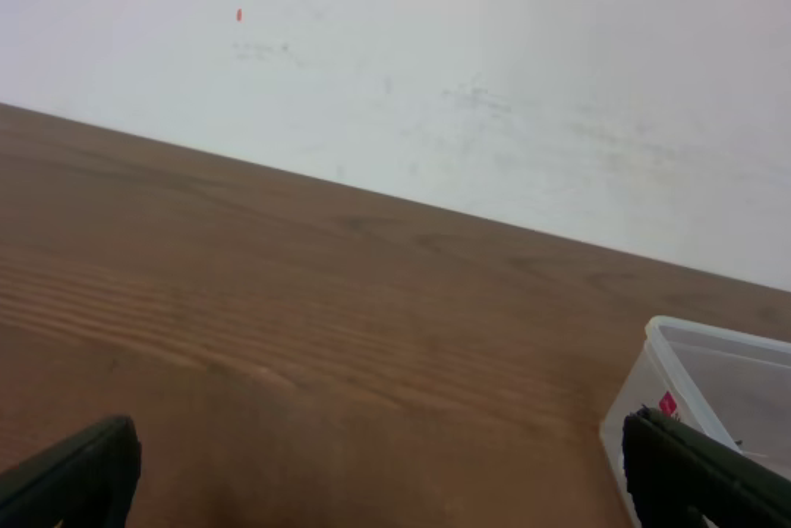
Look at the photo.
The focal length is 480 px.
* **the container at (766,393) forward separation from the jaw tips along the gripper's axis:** 8 inches
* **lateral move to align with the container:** right by 11 inches
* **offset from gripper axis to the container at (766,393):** right by 11 inches, then down by 6 inches
